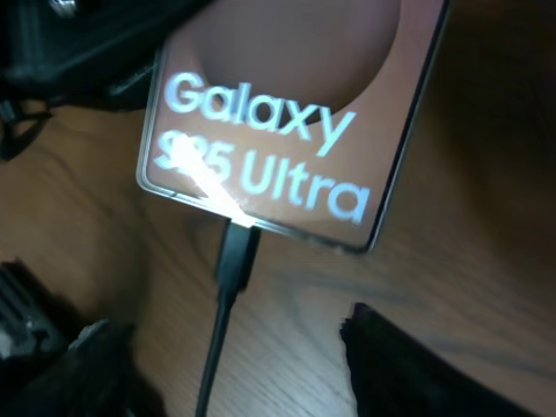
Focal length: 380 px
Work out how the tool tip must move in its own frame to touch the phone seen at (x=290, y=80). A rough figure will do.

Right 2 centimetres, up 6 centimetres, forward 4 centimetres.

